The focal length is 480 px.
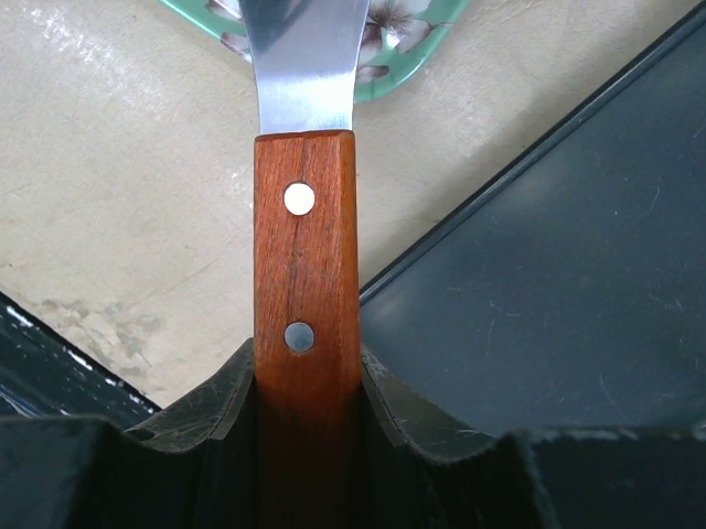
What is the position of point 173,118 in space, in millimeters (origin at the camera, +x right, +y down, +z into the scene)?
(-90, -73, 234)

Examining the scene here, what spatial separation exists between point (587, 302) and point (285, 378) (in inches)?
8.91

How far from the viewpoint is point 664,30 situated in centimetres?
21.9

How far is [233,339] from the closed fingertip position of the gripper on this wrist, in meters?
0.157

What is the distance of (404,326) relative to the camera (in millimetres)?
283

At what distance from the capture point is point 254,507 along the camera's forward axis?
0.106 m

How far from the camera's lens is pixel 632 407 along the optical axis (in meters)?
0.306

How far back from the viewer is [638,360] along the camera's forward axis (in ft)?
0.956

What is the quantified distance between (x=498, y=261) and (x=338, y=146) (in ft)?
0.603

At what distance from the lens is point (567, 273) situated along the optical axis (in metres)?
0.268

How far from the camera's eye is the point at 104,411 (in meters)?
0.311

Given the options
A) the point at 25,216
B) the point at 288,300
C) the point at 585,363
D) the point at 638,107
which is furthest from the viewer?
the point at 585,363

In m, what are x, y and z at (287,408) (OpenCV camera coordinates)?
(-0.014, 0.031, 0.102)

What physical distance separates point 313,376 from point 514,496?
66mm

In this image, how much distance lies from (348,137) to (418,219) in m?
0.158

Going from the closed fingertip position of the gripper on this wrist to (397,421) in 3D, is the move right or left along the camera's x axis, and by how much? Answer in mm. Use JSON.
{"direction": "right", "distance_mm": 21}

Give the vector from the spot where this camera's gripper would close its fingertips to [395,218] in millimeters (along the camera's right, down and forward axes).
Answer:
(35, -52, 110)

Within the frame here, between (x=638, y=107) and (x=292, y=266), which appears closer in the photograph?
(x=292, y=266)

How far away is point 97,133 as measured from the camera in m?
0.237

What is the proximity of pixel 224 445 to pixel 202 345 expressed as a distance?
0.236 m

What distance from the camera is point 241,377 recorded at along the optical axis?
0.348ft

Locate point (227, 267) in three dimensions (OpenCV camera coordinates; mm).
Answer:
(-72, 2, 270)

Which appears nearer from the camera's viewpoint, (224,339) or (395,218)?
(395,218)

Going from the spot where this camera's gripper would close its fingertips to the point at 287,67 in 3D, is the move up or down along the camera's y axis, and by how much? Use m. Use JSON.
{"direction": "up", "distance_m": 0.072}

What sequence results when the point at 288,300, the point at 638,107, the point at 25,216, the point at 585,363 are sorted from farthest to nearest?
the point at 585,363 > the point at 25,216 > the point at 638,107 > the point at 288,300

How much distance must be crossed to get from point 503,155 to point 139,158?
0.609 feet

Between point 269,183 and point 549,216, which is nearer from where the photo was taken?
point 269,183
